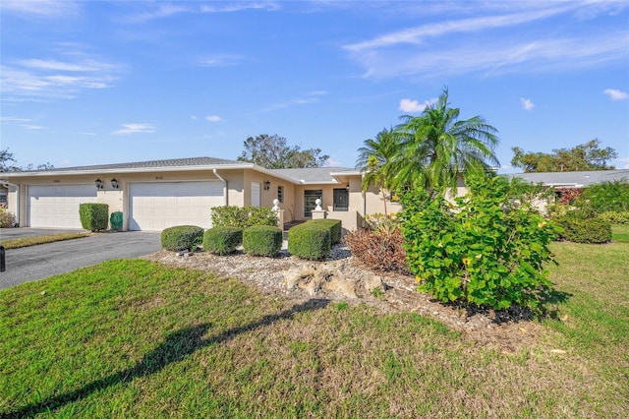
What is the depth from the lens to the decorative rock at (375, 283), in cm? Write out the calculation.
Opposite edges: (363, 285), (384, 285)
Physical span across the line of sight ≈ 34.0 cm
Span in pixels = 384 - 363 = 21 px
Focal length ≈ 290 px
Distance = focal length × physical span / span in pixels = 290 × 34.0 / 21 = 469.5 cm
